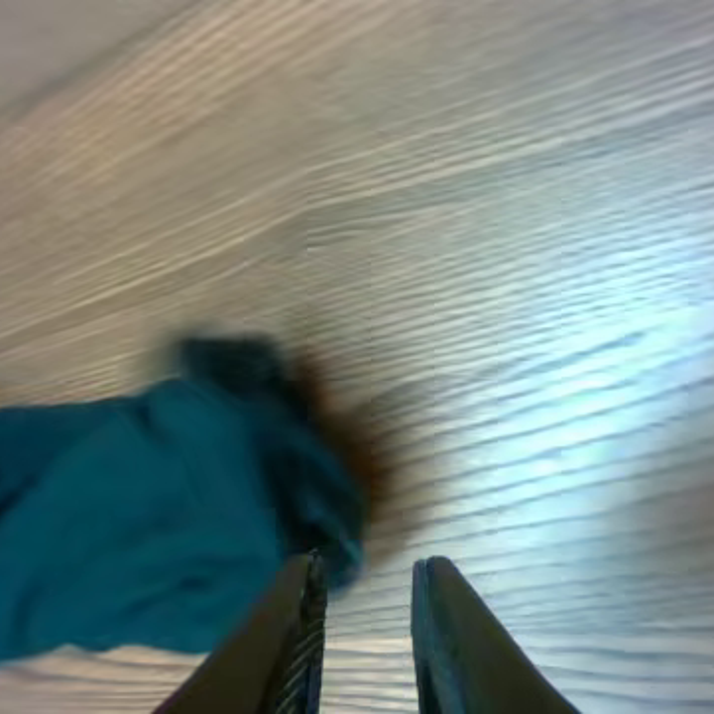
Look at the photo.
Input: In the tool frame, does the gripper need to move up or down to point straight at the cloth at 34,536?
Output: You'd move down.
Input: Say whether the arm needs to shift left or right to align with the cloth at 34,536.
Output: Hmm, left.
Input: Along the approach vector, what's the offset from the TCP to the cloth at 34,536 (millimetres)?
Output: Roughly 214 mm.
